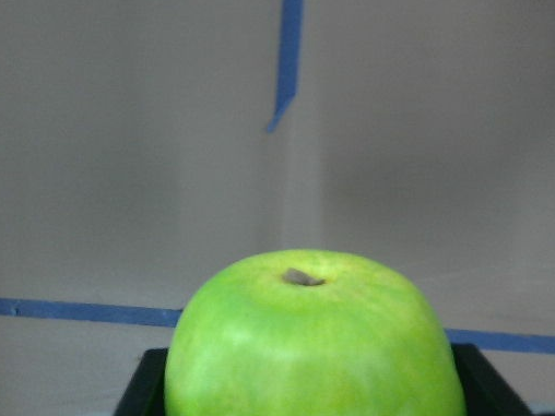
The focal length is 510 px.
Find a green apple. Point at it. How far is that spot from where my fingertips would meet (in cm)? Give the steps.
Where the fingertips would meet: pixel (307, 363), depth ≈ 16.0 cm
Green apple: pixel (300, 344), depth ≈ 11.9 cm
Ahead = object depth - fingertip depth = 11.9 - 16.0 = -4.1 cm
Right of the fingertips ≈ -0.4 cm
Down from the fingertips ≈ -1.9 cm
Distance = √(ahead² + right² + down²) = √((-4.1)² + (-0.4)² + (-1.9)²) = 4.5 cm
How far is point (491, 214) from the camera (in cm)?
24.2
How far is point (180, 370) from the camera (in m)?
0.124
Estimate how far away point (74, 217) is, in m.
0.259
